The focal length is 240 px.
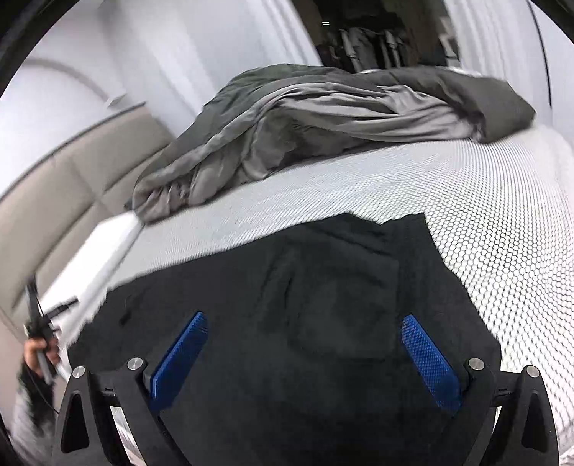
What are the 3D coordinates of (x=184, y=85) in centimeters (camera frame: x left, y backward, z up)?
(86.5, -153.7, 122.6)

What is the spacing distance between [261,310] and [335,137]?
0.566 meters

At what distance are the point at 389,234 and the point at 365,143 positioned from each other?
496 mm

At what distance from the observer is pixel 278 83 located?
1.959ft

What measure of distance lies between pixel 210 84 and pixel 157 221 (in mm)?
1359

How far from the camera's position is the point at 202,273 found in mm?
449

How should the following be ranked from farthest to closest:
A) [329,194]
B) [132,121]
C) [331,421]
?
1. [132,121]
2. [329,194]
3. [331,421]

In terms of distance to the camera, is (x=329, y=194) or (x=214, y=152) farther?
(x=214, y=152)

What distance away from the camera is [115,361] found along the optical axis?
11.82 inches

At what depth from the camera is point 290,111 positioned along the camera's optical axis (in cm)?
58.9

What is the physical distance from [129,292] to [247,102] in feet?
2.087

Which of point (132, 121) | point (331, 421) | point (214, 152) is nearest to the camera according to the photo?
point (331, 421)

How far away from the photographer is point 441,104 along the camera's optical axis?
0.514 meters

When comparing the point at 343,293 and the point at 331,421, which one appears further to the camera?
the point at 343,293

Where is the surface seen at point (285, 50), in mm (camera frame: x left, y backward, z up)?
(32, -1303, 1303)

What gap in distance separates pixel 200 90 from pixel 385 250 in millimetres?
1973

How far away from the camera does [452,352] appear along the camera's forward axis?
66 mm

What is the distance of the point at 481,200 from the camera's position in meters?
0.308

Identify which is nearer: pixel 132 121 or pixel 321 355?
pixel 321 355

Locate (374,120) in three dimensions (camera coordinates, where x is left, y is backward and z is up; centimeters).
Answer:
(-23.8, -56.6, 31.6)

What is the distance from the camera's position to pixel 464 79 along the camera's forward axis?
43.7cm

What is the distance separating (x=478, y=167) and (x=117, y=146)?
2.029 meters

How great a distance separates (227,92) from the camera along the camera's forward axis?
2.326ft
